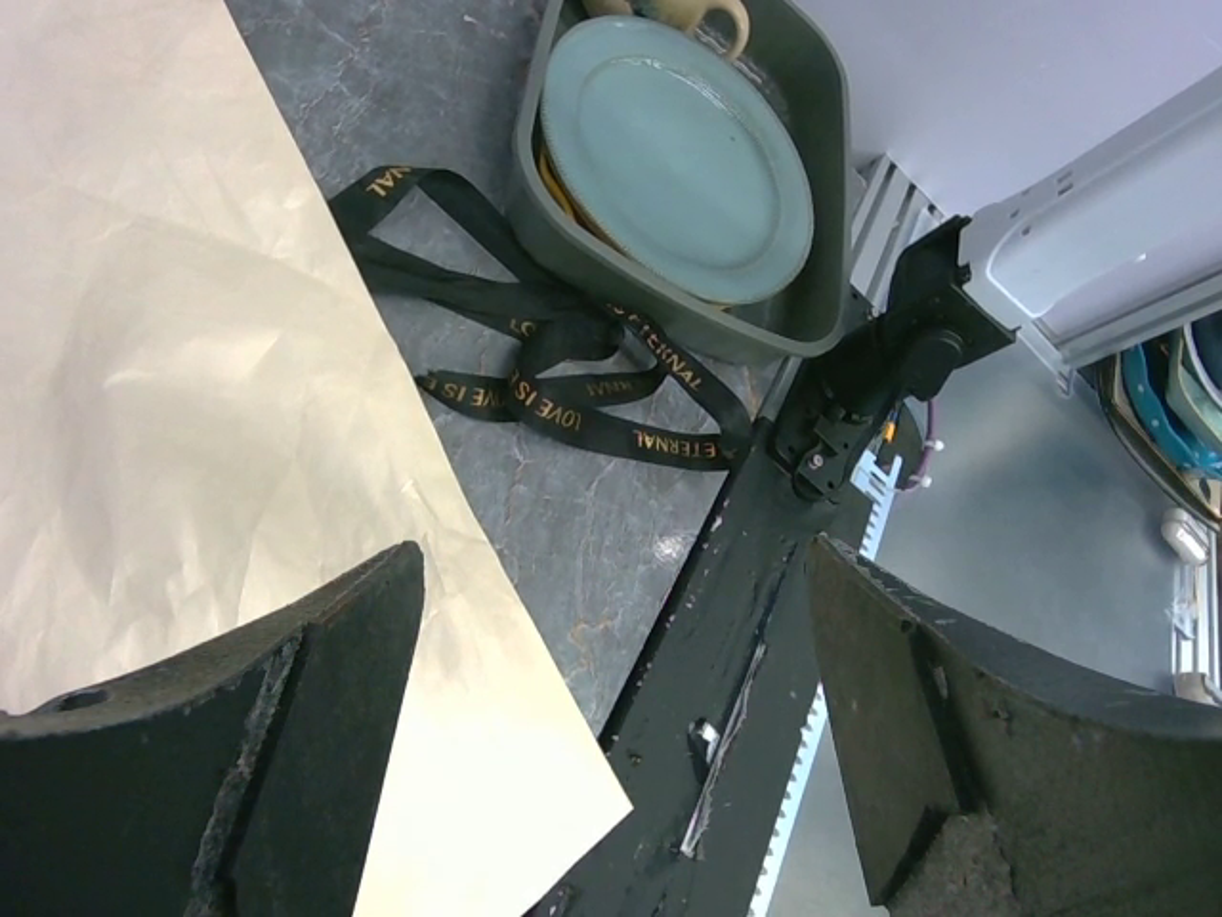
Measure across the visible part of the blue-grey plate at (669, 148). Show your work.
Physical size ≈ 21.8 cm
Edge pixels: (559, 41), (794, 276)
Size in pixels = sqrt((794 - 559)^2 + (276 - 41)^2) = 332 px
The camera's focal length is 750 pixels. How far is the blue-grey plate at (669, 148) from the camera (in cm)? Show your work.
Distance = focal length * physical size / size in pixels = 750 * 21.8 / 332 = 49.2 cm
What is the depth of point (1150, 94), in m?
0.627
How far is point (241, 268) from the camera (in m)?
0.371
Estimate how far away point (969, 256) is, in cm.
43.8
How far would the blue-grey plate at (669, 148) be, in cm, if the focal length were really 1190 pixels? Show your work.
Distance = focal length * physical size / size in pixels = 1190 * 21.8 / 332 = 78.1 cm
